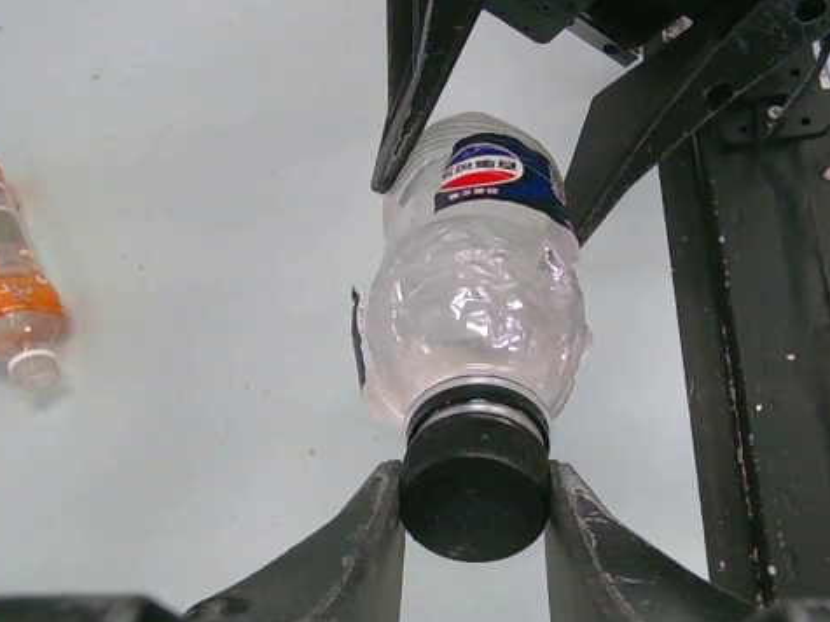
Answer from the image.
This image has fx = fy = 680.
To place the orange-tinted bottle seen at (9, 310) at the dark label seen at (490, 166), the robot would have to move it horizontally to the right in the image.
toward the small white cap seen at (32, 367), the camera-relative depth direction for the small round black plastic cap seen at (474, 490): farther
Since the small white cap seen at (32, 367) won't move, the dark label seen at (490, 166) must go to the left in the image to meet it.
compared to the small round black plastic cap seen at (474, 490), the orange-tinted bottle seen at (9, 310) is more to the left in this shot.
